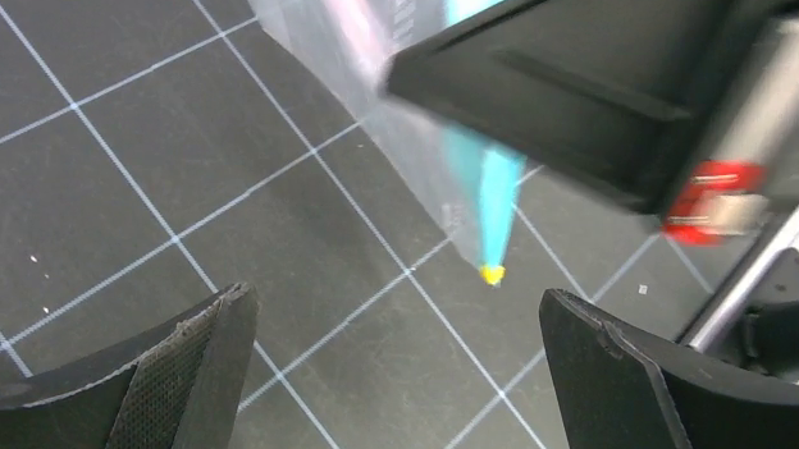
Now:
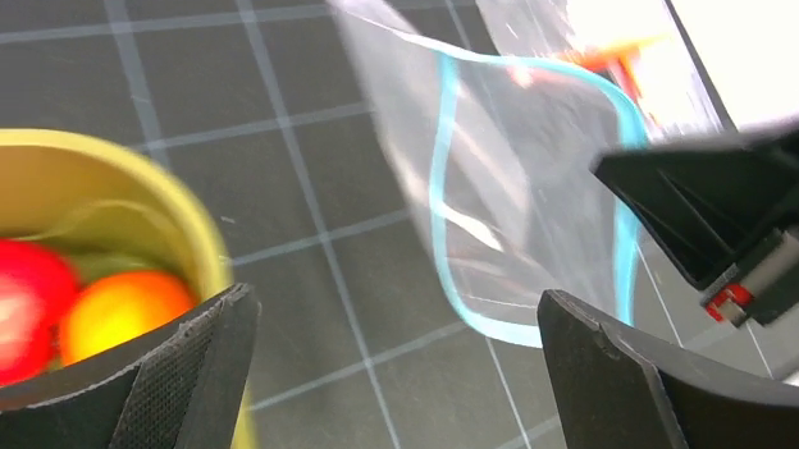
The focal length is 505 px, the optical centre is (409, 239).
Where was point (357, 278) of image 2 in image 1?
[236, 275]
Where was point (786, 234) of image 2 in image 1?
[796, 44]
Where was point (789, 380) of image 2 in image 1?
[783, 223]
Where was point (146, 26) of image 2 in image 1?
out of view
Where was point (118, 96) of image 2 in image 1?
out of view
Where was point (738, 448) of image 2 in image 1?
on the gripper
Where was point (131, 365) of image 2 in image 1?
on the gripper
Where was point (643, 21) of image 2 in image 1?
out of view
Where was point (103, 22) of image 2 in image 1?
out of view
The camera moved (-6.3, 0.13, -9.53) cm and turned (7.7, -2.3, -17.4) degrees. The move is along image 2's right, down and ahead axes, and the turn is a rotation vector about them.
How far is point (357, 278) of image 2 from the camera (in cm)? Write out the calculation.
Match in image 1: (236, 275)
Lens distortion: small
Without the rotation = (236, 275) rotated by (-7.7, 2.3, 17.4) degrees = (243, 292)
Shift in x = 243 - 357 = -114 px
Pixels from centre = 243 - 409 = -166 px
Depth = (focal length * move right - pixels from centre * move ahead) / shift = (505 * (-6.3) - (-166) * (-9.53)) / (-114) = (-3181.5 - 1581.98) / (-114) = -4763.48 / (-114) = 41.8 cm
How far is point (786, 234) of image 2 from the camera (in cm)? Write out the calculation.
Match in image 1: (796, 44)
Lens distortion: small
Without the rotation = (796, 44) rotated by (-7.7, 2.3, 17.4) degrees = (849, 239)
Shift in x = 849 - 786 = 63 px
Pixels from centre = 849 - 409 = 440 px
Depth = (focal length * move right - pixels from centre * move ahead) / shift = (505 * (-6.3) - 440 * (-9.53)) / 63 = (-3181.5 - (-4193.2)) / 63 = 1011.7 / 63 = 16.1 cm
